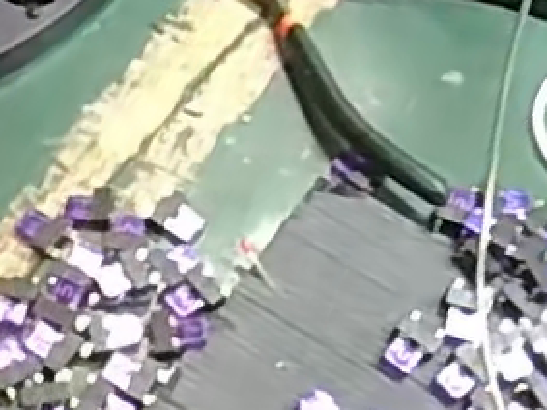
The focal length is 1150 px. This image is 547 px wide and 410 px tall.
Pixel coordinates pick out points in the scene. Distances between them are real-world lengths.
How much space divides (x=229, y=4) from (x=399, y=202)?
0.119m

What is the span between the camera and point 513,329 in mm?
411

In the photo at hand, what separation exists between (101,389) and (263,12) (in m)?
0.187

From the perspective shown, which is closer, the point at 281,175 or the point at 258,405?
the point at 258,405

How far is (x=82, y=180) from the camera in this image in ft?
1.420

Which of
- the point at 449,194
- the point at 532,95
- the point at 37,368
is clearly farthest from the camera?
the point at 532,95

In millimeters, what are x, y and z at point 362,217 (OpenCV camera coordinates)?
(33, 5, 434)

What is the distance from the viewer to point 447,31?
50.2 centimetres

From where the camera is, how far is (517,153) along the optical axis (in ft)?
1.511

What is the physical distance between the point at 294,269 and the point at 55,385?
9.7cm

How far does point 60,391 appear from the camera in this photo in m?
0.380

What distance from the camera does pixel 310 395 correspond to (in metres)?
0.391

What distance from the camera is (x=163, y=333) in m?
0.397

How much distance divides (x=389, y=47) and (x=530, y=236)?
0.347 feet

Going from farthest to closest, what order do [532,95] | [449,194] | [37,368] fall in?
[532,95] → [449,194] → [37,368]

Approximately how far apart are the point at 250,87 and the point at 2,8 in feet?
0.348

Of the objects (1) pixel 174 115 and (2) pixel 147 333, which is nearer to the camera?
(2) pixel 147 333

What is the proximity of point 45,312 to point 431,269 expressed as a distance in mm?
140

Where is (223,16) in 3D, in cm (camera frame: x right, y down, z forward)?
(-2.1, -8.0, 49.1)

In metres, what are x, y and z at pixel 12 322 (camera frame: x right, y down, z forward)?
(-0.090, 0.040, 0.392)

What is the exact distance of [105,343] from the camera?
393 millimetres

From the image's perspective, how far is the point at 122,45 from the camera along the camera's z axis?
1.562 ft

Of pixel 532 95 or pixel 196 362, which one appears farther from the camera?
pixel 532 95
